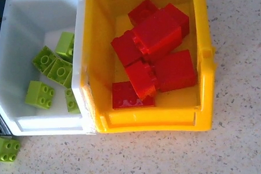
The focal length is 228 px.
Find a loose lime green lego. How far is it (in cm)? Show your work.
Position in the image: (4, 149)
Opposite edges: (0, 161), (8, 138)
Span in pixels = √((8 − 0)² + (161 − 138)²) = 24 px
Real span ≈ 3.2 cm
Depth = focal length × real span ÷ span in pixels = 228 × 3.2 ÷ 24 = 30.4 cm
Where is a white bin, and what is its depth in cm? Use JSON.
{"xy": [35, 21], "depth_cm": 33.6}
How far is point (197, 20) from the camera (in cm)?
20.2
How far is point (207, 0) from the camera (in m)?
0.284
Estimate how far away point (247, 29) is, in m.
0.258
